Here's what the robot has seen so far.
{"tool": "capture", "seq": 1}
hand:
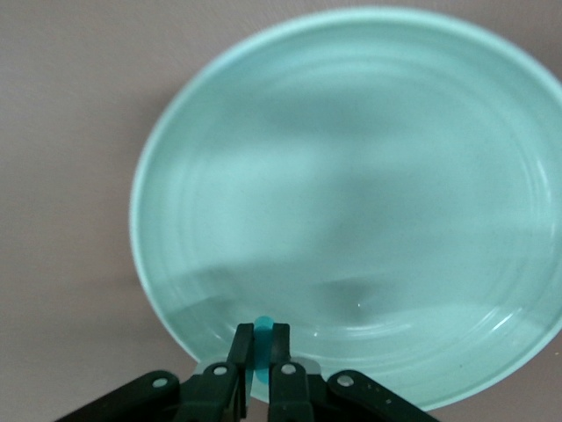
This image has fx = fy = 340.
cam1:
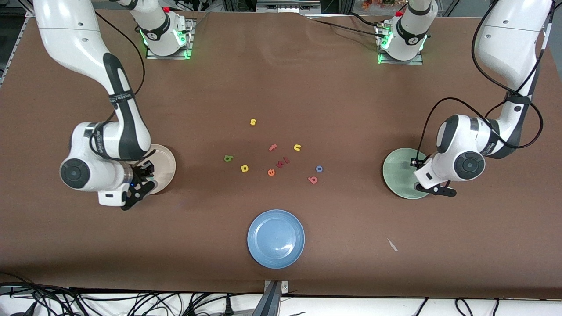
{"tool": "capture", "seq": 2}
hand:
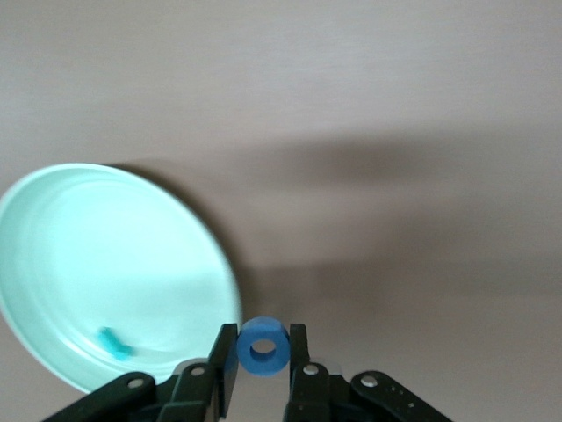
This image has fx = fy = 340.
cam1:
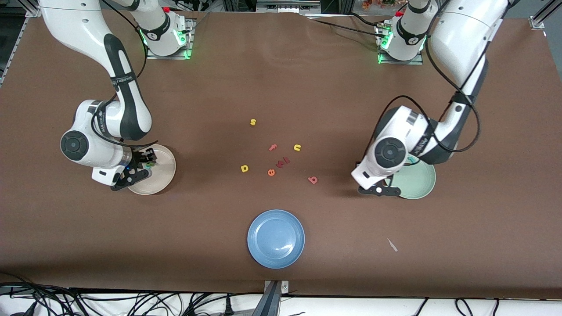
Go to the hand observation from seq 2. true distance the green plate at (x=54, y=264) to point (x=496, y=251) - 325 millimeters.
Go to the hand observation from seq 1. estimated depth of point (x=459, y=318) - 175 millimeters.
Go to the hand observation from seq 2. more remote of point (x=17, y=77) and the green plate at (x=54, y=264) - The green plate at (x=54, y=264).
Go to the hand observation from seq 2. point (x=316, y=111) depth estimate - 207 millimeters.
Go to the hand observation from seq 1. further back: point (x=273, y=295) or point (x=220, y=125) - Point (x=273, y=295).
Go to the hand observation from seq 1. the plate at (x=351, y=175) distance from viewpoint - 154 millimeters.
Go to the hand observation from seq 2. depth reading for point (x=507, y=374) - 235 millimeters.
